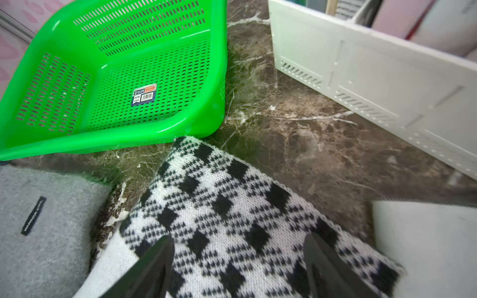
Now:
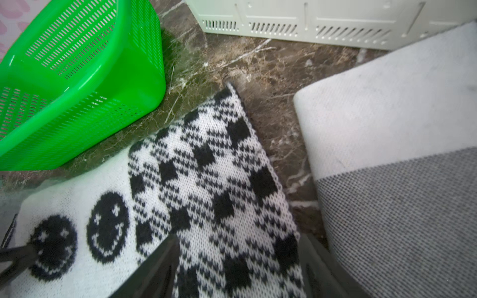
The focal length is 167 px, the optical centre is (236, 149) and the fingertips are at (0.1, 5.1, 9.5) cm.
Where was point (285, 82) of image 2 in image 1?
[361, 170]
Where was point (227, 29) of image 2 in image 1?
[306, 81]
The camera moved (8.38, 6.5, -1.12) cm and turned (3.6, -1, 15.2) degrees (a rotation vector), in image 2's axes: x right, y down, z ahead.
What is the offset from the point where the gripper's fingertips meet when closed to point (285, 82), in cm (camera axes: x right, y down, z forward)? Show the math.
Match in image 1: (361, 170)
Lens distortion: small
Without the rotation = (361, 170) rotated by (-3.6, 1, -15.2) degrees = (369, 146)
Parallax in x = 369 - 285 = 84 px
Pixels from centre = 369 - 236 = 133 px
Depth = (focal length · move right - pixels from centre · move ahead) / parallax = (167 · 8.38 - 133 · (-1.12)) / 84 = (1399.46 - (-148.96)) / 84 = 1548.42 / 84 = 18.4 cm
Right of the camera ≈ 5.4 cm
Down from the camera ≈ -6.9 cm
From the fingertips = (right, down, depth) - fingertips = (5.4, -6.9, 18.4) - (0.1, 5.1, 9.5) = (5.3, -12.0, 8.9) cm
Between the fingers? no
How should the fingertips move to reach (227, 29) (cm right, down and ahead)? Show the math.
Match in image 1: (306, 81)
Lens distortion: small
Without the rotation = (306, 81) rotated by (-3.6, 1, -15.2) degrees = (289, 77)
Parallax in x = 289 - 227 = 62 px
Pixels from centre = 289 - 236 = 53 px
Depth = (focal length · move right - pixels from centre · move ahead) / parallax = (167 · 8.38 - 53 · (-1.12)) / 62 = (1399.46 - (-59.36)) / 62 = 1458.82 / 62 = 23.5 cm
Right of the camera ≈ -1.3 cm
Down from the camera ≈ -15.8 cm
From the fingertips = (right, down, depth) - fingertips = (-1.3, -15.8, 23.5) - (0.1, 5.1, 9.5) = (-1.4, -20.9, 14.0) cm
Between the fingers? no
